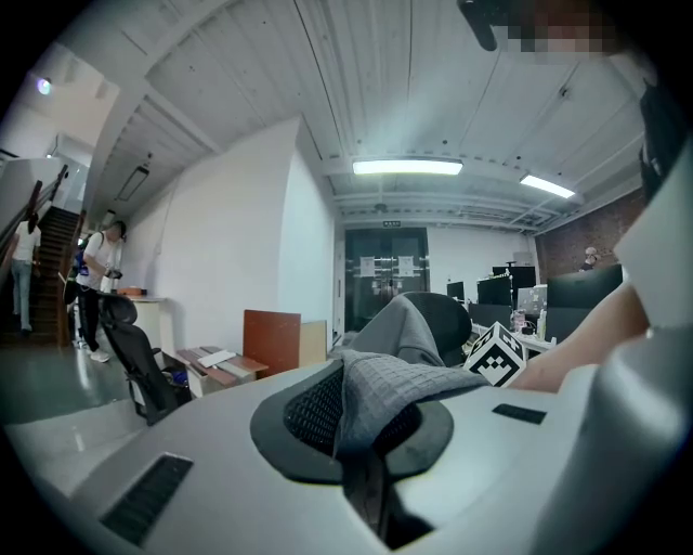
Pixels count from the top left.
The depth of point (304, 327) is 109 cm.
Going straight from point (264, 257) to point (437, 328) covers 111 cm.
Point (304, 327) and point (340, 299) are 240 cm apart.
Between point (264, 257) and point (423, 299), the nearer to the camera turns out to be point (423, 299).
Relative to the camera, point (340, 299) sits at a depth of 348 cm.
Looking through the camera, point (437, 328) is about 37 cm away.
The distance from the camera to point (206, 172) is 138 cm.
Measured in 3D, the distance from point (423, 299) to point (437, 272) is 345 cm.
